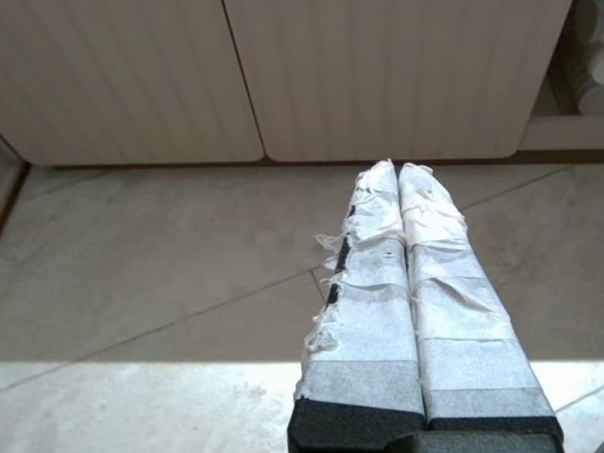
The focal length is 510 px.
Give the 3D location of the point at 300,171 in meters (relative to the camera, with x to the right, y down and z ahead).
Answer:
(0.001, -0.099, 0.923)

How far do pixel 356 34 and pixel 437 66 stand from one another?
0.401 ft

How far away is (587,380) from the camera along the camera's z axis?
26.47 inches

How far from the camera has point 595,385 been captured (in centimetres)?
66.7

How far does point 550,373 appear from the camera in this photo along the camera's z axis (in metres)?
0.68

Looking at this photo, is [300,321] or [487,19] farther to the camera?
[300,321]

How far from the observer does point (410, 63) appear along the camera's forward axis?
0.67 m

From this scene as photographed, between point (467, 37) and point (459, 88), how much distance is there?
0.294 feet

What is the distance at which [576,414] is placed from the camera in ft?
2.14

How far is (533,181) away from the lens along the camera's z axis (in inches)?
33.74

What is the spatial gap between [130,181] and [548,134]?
29.01 inches

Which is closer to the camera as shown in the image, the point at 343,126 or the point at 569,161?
the point at 343,126

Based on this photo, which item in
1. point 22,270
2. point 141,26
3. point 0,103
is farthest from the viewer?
point 22,270

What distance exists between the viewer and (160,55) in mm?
687

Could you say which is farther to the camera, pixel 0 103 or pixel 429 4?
pixel 0 103

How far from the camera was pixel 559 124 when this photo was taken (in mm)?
786

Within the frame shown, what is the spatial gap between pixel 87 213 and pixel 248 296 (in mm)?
340

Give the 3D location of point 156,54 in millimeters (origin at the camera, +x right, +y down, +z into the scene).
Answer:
(-188, -226, 685)

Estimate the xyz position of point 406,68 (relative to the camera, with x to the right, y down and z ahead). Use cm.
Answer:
(14.3, -21.4, 67.5)

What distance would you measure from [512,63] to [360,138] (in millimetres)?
255

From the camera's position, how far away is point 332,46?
2.133 ft

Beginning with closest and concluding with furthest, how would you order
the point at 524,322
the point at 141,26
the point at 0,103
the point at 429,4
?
the point at 429,4 → the point at 141,26 → the point at 524,322 → the point at 0,103

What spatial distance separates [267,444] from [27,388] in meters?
0.36
